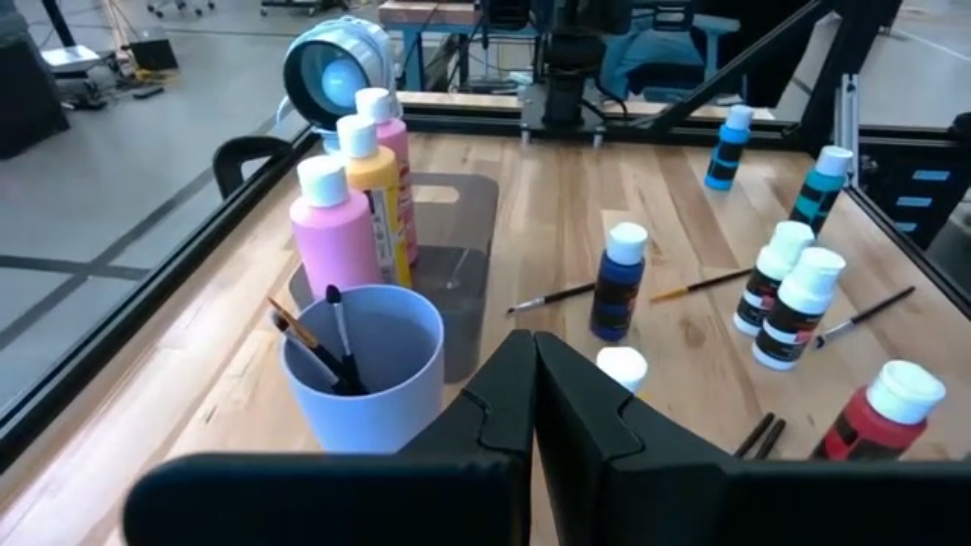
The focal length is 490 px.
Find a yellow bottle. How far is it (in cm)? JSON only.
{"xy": [372, 164], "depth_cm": 36.0}
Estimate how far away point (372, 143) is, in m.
0.359
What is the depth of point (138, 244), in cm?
201.5
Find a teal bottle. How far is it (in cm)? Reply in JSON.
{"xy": [821, 190], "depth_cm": 49.5}
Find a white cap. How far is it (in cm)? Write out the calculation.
Position in the image: (905, 393)
Edges: (887, 417), (923, 368)
Size in pixels = √((923 − 887)² + (417 − 368)²) = 61 px
Real size ≈ 3.2 cm
Distance = focal length × real size ÷ size in pixels = 490 × 3.2 ÷ 61 = 25.7 cm
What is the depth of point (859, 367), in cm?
39.3
